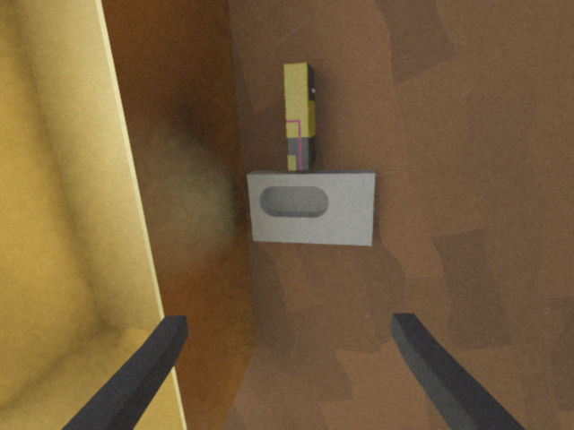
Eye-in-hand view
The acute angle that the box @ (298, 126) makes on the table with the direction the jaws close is 88°.
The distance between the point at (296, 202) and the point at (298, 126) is 0.080 m.
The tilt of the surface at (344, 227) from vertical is 90°.
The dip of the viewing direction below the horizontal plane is 67°.
